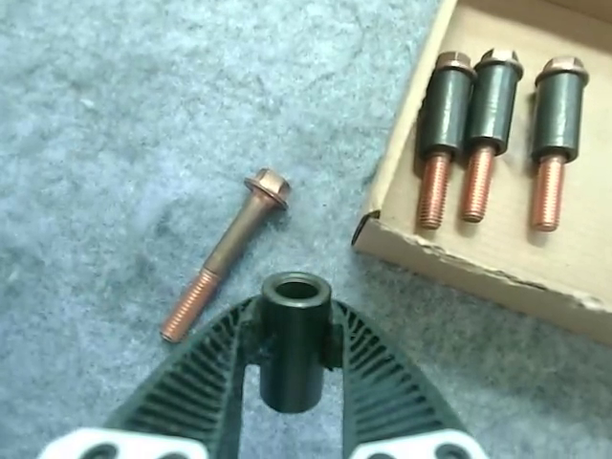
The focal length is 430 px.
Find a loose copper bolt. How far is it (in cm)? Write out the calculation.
Position in the image: (226, 252)
Endpoints: (163, 324), (280, 176)
Apparent size = sqrt((280 - 163)**2 + (324 - 176)**2) = 189 px
Real size ~ 7.1 cm
Depth = focal length * real size / apparent size = 430 * 7.1 / 189 = 16.2 cm
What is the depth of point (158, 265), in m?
0.170
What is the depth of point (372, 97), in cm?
19.4
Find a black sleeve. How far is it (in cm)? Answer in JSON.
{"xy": [293, 345], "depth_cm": 11.4}
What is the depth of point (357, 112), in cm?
19.2
